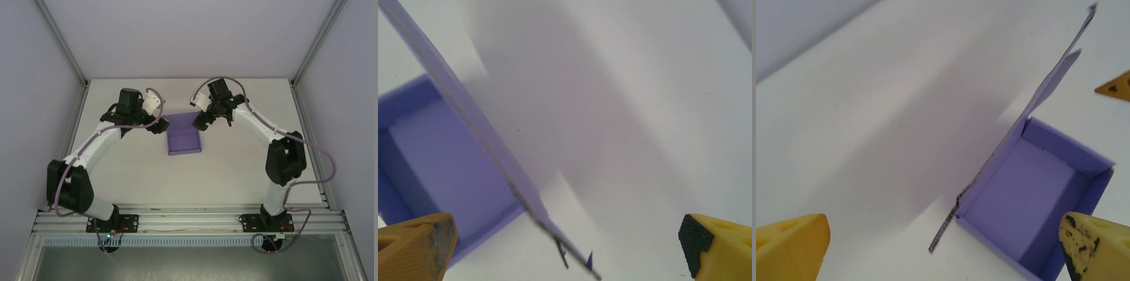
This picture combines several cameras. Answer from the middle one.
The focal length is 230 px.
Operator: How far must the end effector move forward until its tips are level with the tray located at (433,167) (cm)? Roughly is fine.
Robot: approximately 13 cm
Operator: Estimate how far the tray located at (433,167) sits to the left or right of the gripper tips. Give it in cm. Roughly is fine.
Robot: 14 cm left
